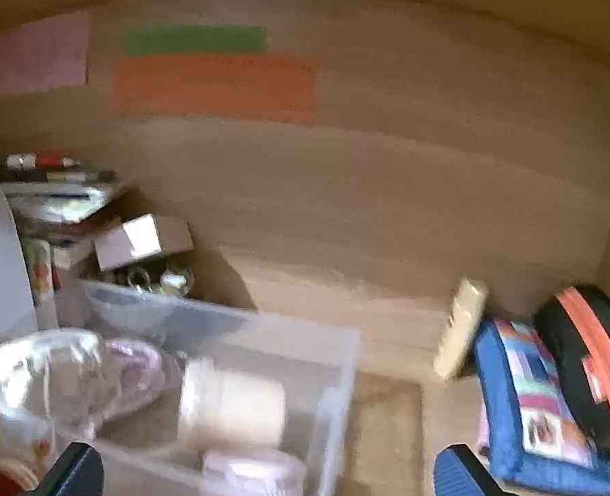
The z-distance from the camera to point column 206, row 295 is 0.450 m.
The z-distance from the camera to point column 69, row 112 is 0.399 m.
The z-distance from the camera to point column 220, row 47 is 0.361 m.
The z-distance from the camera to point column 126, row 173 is 0.417 m.
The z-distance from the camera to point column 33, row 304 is 0.343 m.
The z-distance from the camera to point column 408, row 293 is 0.419 m.
